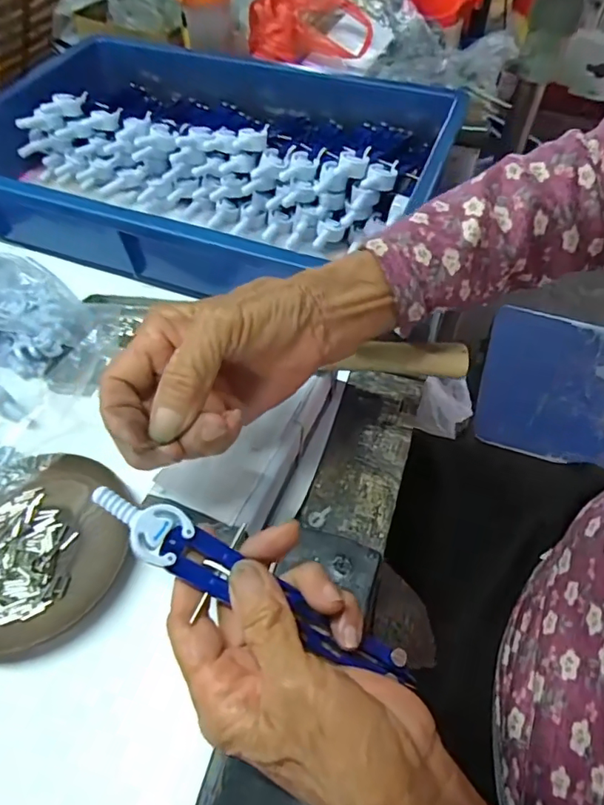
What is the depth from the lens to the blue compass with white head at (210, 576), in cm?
22.1
